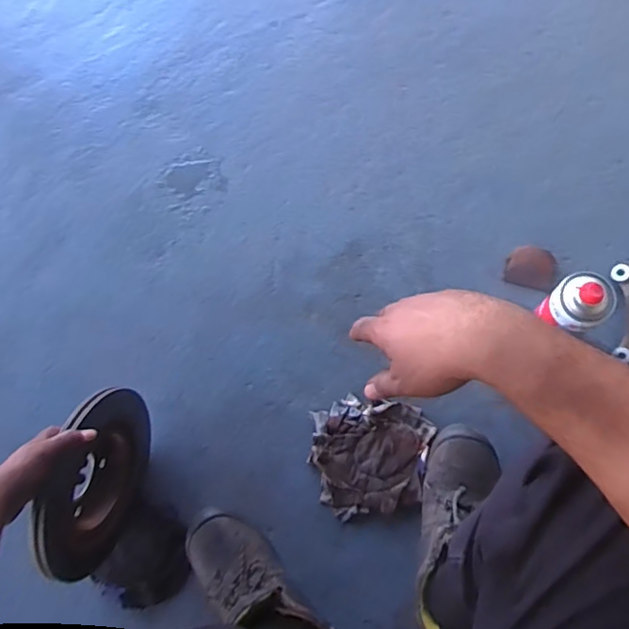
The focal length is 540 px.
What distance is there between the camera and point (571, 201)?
883mm

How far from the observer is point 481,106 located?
948 mm

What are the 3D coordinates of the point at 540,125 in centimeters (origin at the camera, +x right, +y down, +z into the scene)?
(38.4, -32.1, 92.3)

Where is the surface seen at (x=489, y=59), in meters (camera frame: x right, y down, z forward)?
(0.313, -0.457, 0.973)

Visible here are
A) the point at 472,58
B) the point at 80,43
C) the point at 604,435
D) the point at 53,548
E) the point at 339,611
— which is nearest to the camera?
the point at 604,435

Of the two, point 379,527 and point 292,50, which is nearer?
point 379,527

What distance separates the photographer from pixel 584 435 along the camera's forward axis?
0.324 metres

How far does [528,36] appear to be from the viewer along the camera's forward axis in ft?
3.213

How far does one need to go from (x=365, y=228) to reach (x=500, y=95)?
0.339 meters

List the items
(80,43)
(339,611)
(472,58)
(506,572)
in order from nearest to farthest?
1. (506,572)
2. (339,611)
3. (472,58)
4. (80,43)

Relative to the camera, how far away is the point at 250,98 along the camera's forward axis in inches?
40.00

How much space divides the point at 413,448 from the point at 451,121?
0.559m

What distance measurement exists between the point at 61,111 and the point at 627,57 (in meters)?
1.042

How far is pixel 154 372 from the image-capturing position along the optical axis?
0.912m

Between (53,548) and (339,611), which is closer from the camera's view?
(53,548)

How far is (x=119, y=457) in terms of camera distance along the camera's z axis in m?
0.847

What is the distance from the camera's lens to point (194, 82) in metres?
1.047

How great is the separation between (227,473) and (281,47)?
0.788 m

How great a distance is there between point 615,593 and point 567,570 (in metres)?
0.032

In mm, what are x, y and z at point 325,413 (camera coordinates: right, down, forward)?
(17, 155, 849)

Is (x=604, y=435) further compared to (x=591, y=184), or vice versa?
(x=591, y=184)

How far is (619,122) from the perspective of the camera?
2.952ft

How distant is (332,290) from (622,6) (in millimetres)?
733
